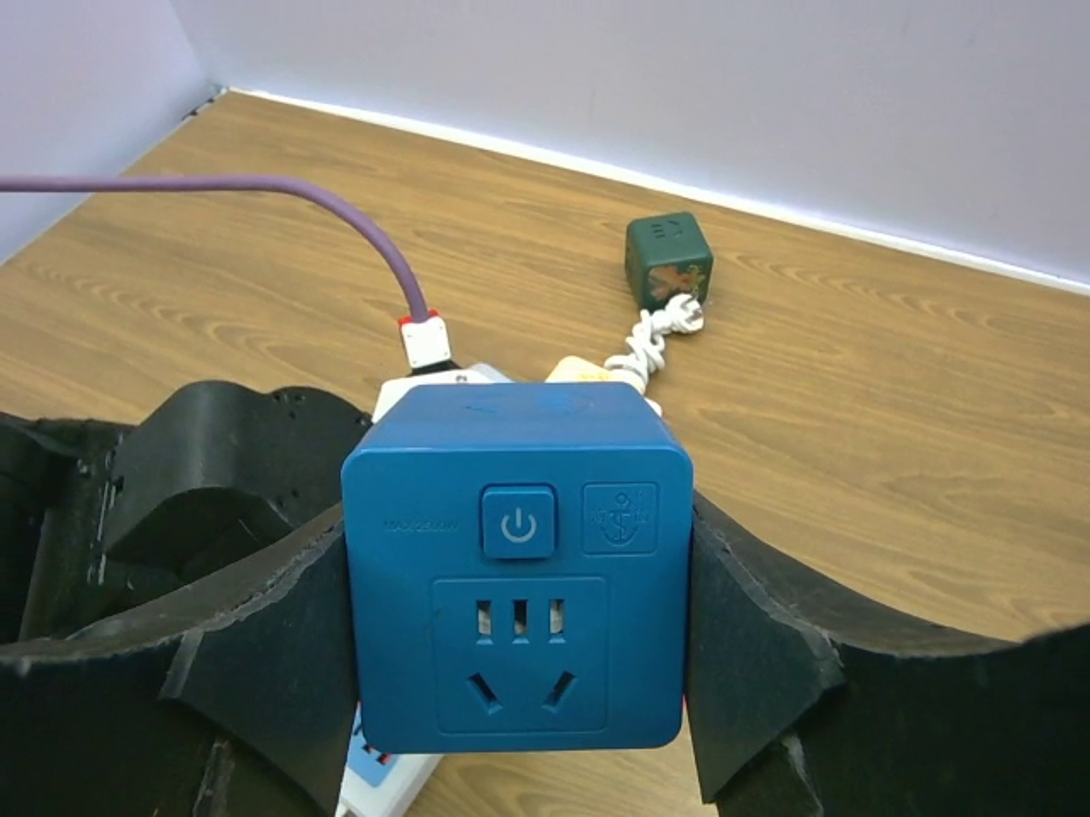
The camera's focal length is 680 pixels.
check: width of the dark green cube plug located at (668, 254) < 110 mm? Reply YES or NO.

YES

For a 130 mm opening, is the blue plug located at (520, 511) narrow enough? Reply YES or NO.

YES

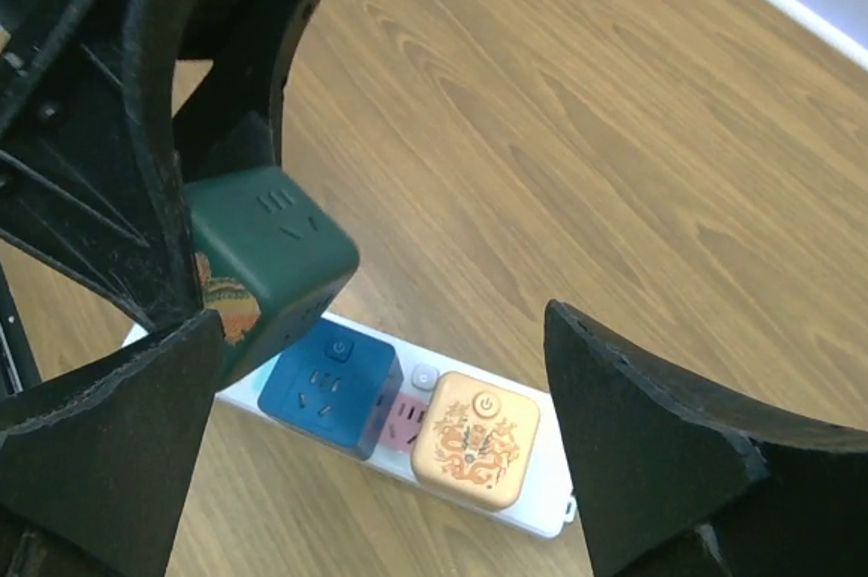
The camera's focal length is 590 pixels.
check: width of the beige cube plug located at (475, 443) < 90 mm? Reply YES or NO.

YES

